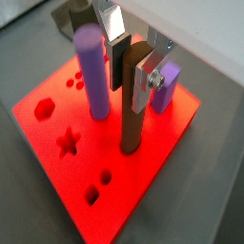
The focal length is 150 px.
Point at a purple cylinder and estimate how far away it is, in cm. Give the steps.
Position in the image: (93, 72)
Edges: (81, 73), (105, 70)
Span in pixels = sqrt((105 - 81)^2 + (73 - 70)^2) = 24 px
True span: about 2.9 cm
Distance from the camera = focal length * true span / span in pixels = 150 * 2.9 / 24 = 18.1 cm
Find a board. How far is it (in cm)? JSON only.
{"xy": [143, 192], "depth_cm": 19.3}
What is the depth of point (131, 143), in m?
0.197
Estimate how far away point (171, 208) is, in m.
0.229
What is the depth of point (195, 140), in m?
0.275
